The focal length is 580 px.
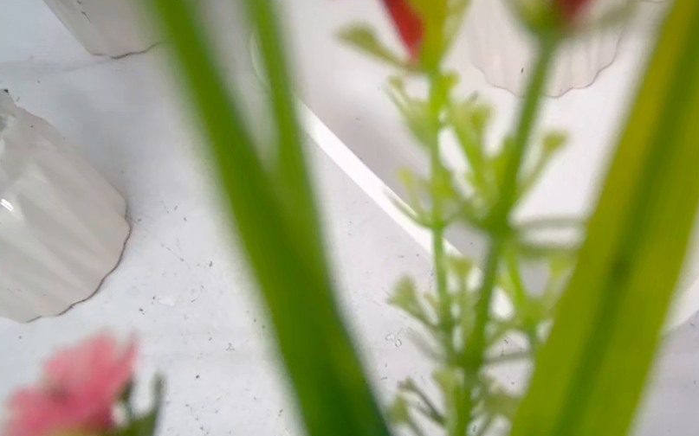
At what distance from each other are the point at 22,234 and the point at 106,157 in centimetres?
9.9

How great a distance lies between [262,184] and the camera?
2.54 inches

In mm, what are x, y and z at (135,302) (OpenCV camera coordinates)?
(-109, 45, 341)

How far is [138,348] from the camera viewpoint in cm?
32.3

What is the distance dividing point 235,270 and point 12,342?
121 millimetres

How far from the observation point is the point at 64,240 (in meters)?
0.33

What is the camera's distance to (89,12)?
1.407 ft

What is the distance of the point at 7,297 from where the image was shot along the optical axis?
33.5cm

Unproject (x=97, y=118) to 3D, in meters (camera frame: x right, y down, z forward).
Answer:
(-0.150, -0.053, 0.426)

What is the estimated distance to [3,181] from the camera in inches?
12.11

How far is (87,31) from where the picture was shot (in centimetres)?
44.2

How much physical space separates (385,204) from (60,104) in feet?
0.95

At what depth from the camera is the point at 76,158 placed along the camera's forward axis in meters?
0.35

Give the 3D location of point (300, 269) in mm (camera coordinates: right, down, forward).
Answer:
(-5, 5, 64)

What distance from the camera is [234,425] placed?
0.28 metres
